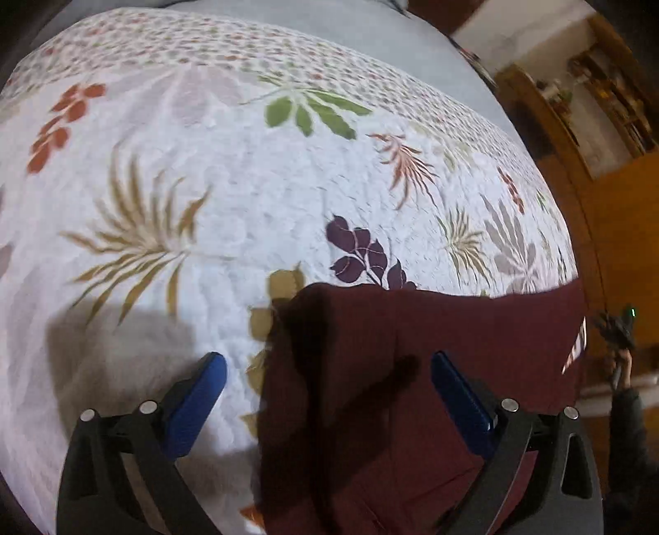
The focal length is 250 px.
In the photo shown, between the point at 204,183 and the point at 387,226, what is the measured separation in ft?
0.44

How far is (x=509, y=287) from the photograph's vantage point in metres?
0.26

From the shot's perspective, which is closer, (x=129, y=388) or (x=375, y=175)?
(x=129, y=388)

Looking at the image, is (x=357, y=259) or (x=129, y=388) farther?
(x=357, y=259)

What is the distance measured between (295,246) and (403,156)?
172 millimetres

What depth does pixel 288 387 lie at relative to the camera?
0.12 meters

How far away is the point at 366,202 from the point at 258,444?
17.7 cm

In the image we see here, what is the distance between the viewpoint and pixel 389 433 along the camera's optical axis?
0.11m

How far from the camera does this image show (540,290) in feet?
1.02

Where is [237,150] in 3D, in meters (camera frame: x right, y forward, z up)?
(-0.061, 0.145, 0.087)

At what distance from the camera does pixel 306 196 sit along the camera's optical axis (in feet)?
0.53

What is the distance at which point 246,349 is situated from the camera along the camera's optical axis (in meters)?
0.12

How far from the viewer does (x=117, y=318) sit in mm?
88

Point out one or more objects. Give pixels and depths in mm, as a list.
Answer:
- white floral quilt (231,198): 134 mm

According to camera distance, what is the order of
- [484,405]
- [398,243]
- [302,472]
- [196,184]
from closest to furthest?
[484,405], [302,472], [196,184], [398,243]

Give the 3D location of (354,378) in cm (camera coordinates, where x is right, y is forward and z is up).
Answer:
(1.2, 11.5, -4.7)

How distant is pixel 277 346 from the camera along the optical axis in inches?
4.91

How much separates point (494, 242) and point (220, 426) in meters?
0.34
